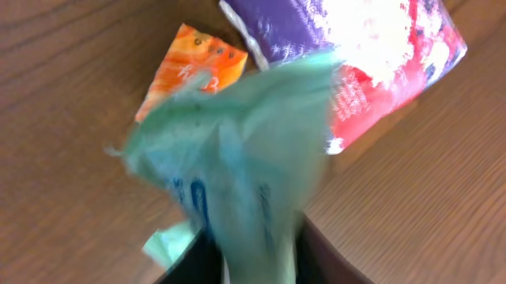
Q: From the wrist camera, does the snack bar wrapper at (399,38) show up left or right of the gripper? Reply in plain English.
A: For alignment with the snack bar wrapper at (399,38), the direction of travel is right.
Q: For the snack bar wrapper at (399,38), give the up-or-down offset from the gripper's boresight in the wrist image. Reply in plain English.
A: In the gripper's frame, the snack bar wrapper at (399,38) sits relative to its pointing line, up or down, at 0.06m up.
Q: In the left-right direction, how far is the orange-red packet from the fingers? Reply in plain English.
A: The left-right offset of the orange-red packet with respect to the end effector is 0.03m to the left.
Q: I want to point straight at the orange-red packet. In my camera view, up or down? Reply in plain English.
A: To aim directly at the orange-red packet, the end effector must shift, in its own camera frame, up.
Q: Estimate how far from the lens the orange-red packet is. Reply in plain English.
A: Measured from the camera, the orange-red packet is 0.17m away.
